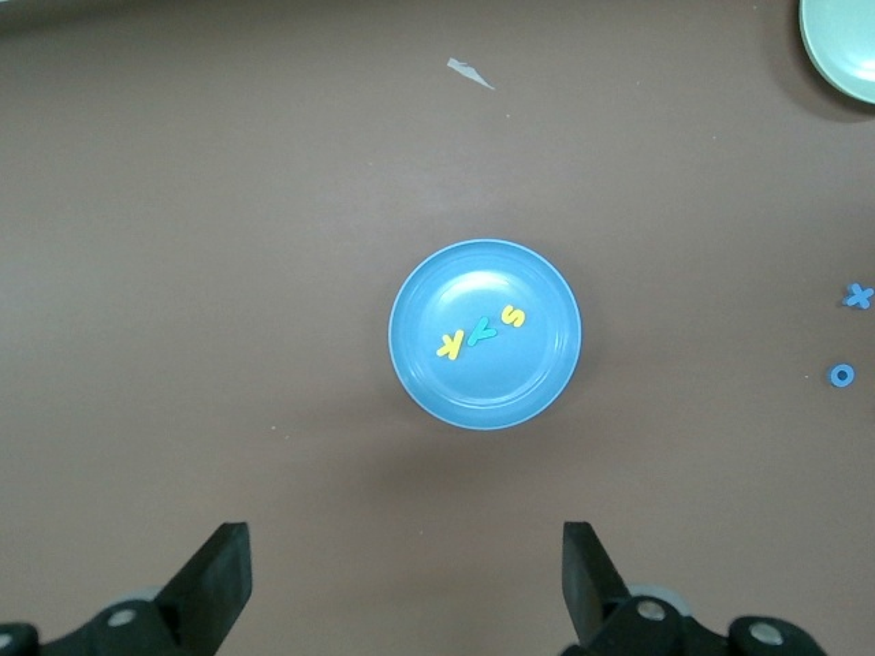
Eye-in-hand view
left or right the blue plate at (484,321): right
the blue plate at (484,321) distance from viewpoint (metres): 0.558
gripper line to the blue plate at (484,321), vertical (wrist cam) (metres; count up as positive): 0.040
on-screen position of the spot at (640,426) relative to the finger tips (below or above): above
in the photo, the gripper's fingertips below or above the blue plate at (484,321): below
